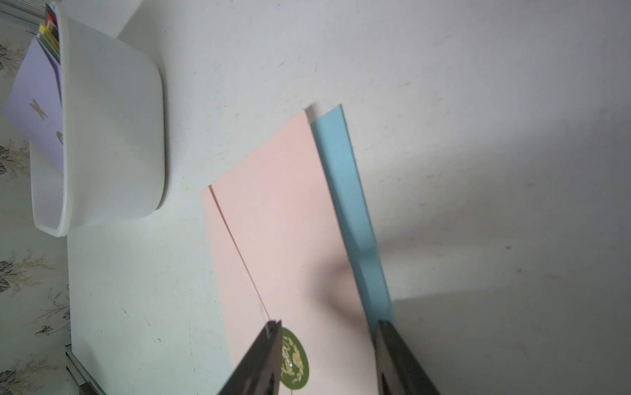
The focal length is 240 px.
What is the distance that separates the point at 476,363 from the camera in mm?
79

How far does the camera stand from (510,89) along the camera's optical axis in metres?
0.07

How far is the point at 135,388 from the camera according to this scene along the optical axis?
11.35 inches

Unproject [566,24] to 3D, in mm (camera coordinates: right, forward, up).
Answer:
(70, 64, 45)

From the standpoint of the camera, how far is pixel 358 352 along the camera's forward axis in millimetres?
106

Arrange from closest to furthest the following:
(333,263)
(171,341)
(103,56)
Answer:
(333,263)
(103,56)
(171,341)

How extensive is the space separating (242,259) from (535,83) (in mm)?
157

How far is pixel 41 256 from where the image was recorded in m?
0.56

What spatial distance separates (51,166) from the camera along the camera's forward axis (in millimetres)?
311

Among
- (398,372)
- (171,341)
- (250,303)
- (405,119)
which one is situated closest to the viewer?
(398,372)

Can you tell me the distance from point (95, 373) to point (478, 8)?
63.2 centimetres

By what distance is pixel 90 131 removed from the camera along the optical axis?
0.17 metres

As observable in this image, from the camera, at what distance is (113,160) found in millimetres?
181

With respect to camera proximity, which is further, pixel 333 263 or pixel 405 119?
pixel 333 263

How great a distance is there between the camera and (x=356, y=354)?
0.11 metres

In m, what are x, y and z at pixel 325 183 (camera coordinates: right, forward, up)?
(0.005, 0.113, 0.006)

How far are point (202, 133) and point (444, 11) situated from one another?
0.16 meters

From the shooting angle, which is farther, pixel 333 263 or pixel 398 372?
pixel 333 263

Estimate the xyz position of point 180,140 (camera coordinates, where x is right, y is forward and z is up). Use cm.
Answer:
(-11.3, 20.3, 4.4)

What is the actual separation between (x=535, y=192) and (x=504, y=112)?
2.5 cm

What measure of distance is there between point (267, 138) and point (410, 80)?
3.13 inches

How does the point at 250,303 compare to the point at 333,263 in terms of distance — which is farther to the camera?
the point at 250,303

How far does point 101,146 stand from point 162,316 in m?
0.15
